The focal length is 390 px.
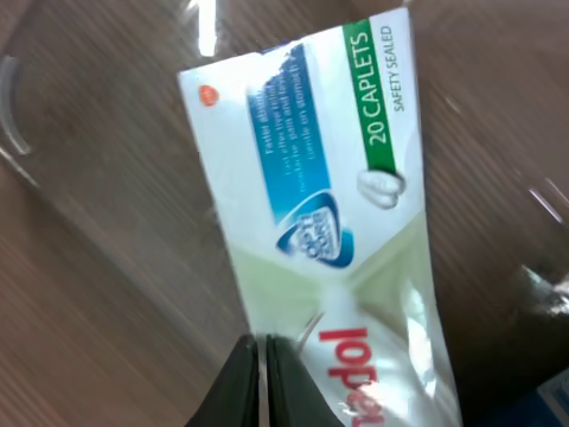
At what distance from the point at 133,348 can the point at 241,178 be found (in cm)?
9.6

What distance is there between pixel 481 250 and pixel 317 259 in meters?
0.06

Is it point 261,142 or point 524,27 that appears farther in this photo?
point 524,27

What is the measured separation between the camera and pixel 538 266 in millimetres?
118

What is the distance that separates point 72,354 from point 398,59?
0.506 feet

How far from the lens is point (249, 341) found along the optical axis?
0.09m

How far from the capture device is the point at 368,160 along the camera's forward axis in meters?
0.08

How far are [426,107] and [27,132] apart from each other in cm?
13.1

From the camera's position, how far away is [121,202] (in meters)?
0.13

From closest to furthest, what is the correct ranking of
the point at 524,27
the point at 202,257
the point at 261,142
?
the point at 261,142, the point at 524,27, the point at 202,257

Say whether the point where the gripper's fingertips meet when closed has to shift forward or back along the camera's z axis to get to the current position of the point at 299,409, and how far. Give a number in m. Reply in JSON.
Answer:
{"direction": "back", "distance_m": 0.036}

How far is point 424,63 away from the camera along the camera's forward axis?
109 mm

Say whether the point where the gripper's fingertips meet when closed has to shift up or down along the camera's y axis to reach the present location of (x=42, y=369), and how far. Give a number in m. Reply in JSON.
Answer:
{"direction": "down", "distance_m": 0.029}

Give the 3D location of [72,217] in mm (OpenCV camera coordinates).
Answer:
(-76, 1, 135)

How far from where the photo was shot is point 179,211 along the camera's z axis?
0.13 m

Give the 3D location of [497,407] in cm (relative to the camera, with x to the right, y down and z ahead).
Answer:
(7.1, 6.5, 13.0)

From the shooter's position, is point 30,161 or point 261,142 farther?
point 30,161

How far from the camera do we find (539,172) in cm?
11.2

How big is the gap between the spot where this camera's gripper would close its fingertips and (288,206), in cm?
3.7

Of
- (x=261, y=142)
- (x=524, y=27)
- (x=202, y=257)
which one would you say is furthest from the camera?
(x=202, y=257)

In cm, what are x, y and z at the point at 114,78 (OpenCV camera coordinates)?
(-5.5, -4.3, 12.1)

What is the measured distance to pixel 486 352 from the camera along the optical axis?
0.415 feet

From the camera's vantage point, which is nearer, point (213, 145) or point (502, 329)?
point (213, 145)

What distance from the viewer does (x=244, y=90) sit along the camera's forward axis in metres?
0.08

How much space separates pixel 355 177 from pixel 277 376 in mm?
43

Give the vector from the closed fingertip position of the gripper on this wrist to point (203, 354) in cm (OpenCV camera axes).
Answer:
(-2.6, 1.7, 4.6)

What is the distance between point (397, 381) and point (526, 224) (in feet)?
0.21
